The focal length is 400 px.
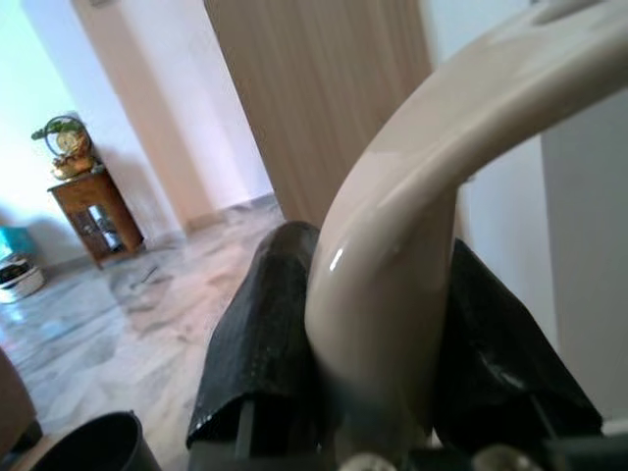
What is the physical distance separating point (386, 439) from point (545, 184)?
594 millimetres

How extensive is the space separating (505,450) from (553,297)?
677mm

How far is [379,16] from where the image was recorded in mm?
839

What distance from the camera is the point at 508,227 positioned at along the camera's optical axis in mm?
731

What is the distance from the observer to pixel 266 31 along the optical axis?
0.852 metres

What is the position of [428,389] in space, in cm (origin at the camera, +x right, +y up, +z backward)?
(1.8, -2.5, -6.3)

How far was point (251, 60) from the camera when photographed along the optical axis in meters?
0.874

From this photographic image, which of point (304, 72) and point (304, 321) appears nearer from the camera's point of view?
point (304, 321)

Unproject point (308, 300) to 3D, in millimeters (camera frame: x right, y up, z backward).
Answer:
(-1, -10, -60)

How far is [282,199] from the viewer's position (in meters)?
1.018

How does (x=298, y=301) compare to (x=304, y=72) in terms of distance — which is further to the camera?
(x=304, y=72)

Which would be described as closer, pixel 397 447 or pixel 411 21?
pixel 397 447

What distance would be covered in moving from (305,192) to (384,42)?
0.387 metres

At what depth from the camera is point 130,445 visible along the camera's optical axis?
100.6 centimetres

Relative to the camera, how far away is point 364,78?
2.914 feet

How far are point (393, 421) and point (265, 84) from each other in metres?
0.916

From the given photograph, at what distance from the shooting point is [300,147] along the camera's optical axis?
3.134 ft
